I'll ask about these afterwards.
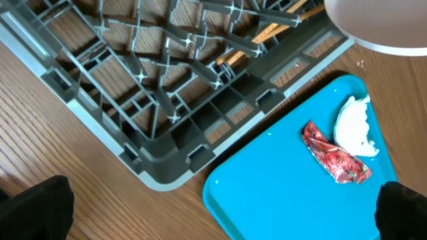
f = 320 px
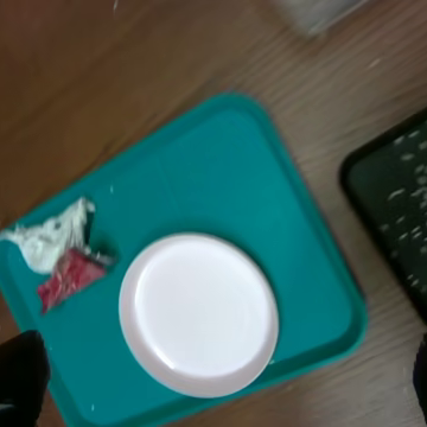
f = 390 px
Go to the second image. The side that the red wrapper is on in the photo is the left.
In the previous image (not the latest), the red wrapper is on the right.
